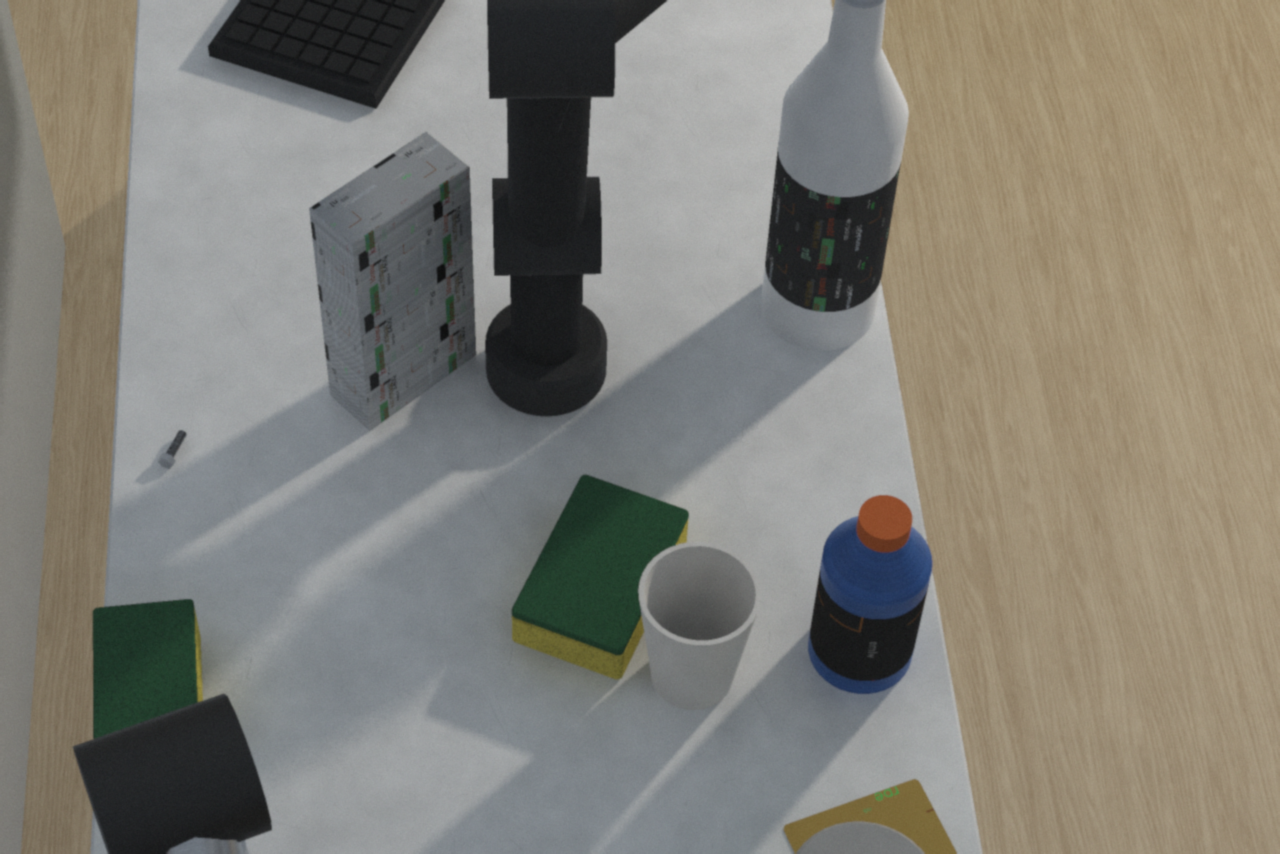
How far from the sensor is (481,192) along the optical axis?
1.71m

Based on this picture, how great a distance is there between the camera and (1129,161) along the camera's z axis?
9.734 ft

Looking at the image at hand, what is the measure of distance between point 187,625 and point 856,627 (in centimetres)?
38.5

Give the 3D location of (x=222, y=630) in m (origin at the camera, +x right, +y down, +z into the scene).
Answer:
(-0.249, 0.121, 1.492)

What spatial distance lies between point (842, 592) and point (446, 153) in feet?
1.15

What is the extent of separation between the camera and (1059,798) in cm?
245.8

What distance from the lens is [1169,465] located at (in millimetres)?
2703

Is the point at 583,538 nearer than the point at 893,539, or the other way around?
the point at 893,539

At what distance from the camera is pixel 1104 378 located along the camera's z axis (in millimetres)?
2771

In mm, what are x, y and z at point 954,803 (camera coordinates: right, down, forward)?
(181, 216, 1438)

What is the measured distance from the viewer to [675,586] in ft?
4.76

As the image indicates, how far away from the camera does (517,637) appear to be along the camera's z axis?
148.5cm

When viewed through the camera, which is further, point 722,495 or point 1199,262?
point 1199,262

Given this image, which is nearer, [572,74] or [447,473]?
[572,74]

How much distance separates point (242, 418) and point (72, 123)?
147.0 cm

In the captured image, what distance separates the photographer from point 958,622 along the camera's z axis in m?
2.58

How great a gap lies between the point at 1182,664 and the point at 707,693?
1220 mm
